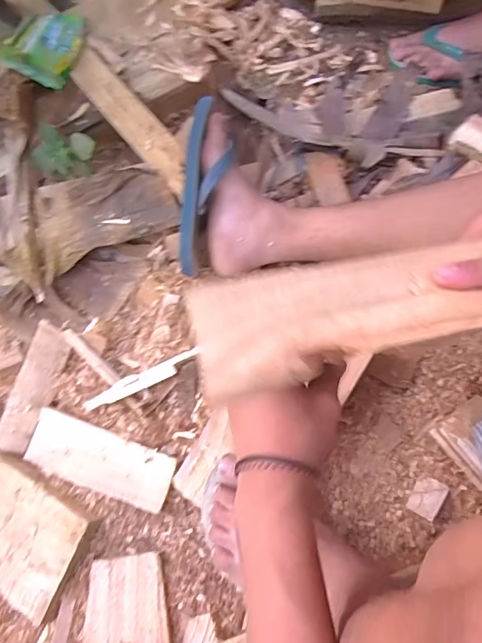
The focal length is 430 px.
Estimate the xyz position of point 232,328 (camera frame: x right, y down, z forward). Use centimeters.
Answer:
(-0.5, 0.4, 25.3)

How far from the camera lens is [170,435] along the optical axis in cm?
55.2

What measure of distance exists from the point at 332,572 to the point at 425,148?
53.5 cm

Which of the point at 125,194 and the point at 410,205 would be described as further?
the point at 125,194

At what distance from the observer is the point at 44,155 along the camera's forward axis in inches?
26.36

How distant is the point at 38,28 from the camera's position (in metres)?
0.72

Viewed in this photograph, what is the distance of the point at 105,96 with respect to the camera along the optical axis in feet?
2.38

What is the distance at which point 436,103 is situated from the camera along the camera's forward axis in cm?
61.1

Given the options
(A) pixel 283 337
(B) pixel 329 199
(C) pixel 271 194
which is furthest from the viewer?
(C) pixel 271 194

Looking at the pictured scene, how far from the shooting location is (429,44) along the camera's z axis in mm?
703

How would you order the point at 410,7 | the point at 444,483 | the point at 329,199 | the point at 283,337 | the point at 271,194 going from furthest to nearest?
the point at 410,7 > the point at 271,194 > the point at 329,199 > the point at 444,483 > the point at 283,337

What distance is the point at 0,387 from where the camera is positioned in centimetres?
67.2

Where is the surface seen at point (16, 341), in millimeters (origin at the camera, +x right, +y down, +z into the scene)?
(-353, 32, 673)

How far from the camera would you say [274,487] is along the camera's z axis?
0.910 feet

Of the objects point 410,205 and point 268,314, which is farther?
point 410,205

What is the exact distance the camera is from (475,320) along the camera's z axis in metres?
0.26

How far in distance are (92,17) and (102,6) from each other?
29mm

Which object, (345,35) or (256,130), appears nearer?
(256,130)

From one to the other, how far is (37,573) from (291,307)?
46.9 cm

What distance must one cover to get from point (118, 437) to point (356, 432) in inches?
11.38

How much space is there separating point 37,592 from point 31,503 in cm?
9.5

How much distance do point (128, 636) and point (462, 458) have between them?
0.40m

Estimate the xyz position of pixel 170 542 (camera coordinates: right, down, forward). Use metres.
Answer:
(-0.083, 0.258, 0.520)
